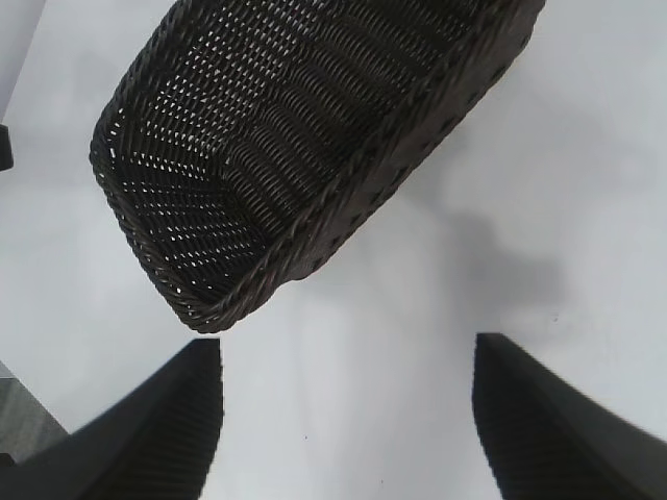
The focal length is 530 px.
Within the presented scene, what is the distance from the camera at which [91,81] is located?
55.5 centimetres

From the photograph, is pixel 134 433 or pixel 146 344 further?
pixel 146 344

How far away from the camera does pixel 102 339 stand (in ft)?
1.506

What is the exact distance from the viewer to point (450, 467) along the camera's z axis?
30.4cm

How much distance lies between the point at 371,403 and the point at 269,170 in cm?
17.3

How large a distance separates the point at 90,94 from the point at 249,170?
0.271m

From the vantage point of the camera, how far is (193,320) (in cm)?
29.3

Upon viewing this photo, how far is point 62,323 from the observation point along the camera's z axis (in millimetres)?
486

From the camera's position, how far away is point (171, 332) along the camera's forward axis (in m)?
0.425

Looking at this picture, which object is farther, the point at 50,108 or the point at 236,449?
the point at 50,108

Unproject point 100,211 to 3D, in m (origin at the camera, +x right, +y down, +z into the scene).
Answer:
(-0.219, -0.025, 0.500)

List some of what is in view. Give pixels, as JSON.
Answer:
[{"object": "basket", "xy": [314, 146]}]

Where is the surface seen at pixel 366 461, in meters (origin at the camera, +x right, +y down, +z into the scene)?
(0.018, 0.136, 0.327)

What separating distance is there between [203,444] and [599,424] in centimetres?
7.2

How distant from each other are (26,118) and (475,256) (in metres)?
0.523

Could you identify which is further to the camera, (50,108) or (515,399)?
(50,108)

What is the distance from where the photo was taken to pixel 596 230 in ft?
0.972

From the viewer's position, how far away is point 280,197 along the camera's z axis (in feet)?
1.224
